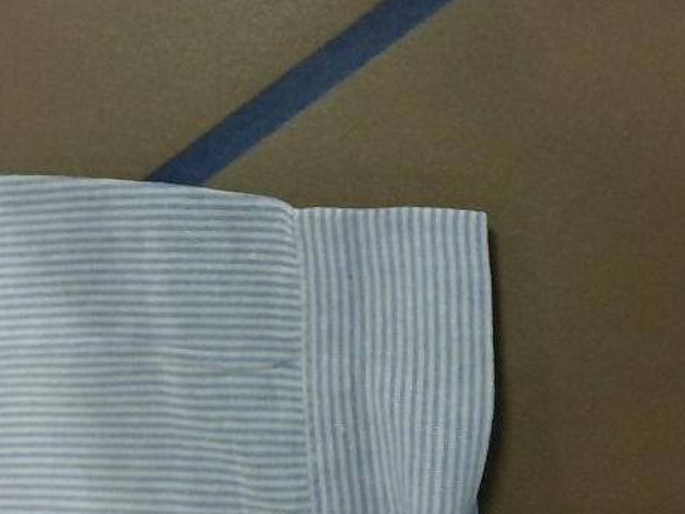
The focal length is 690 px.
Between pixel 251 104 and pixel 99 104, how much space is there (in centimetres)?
4.1

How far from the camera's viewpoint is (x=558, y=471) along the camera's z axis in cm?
15.7

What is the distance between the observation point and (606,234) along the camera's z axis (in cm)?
15.5

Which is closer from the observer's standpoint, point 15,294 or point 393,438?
point 393,438

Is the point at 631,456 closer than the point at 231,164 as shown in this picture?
Yes

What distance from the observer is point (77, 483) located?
17.6cm

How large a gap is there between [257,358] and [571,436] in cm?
7.5

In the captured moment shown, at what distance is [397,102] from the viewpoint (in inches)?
6.50

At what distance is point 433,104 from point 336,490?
93 millimetres

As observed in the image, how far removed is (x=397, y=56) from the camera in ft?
0.543

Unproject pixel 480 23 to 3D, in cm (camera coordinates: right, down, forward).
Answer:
(3.3, -5.5, 16.1)

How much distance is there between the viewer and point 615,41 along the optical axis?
0.155 meters

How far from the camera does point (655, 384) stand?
0.500 ft

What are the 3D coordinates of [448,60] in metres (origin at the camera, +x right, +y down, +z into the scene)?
(0.025, -0.047, 0.163)

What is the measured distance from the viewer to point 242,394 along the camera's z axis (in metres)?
0.167

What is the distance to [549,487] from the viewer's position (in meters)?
0.157

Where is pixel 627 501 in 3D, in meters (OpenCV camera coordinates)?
(0.063, 0.054, 0.153)

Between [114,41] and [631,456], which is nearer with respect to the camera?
[631,456]

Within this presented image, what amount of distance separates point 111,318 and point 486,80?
10.8 cm

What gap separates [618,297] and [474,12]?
74mm

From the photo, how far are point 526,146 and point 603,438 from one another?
0.069 m
